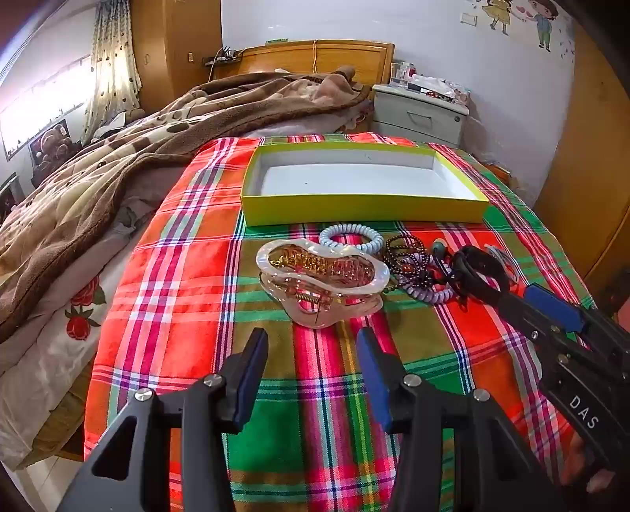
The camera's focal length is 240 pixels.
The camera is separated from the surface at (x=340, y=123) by 73.4 cm.
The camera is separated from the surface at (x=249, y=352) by 9.8 cm.
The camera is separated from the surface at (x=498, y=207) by 27.4 cm.
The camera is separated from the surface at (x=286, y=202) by 21.7 cm.
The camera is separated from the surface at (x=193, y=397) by 6.5 cm.
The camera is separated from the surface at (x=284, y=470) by 9.8 cm.
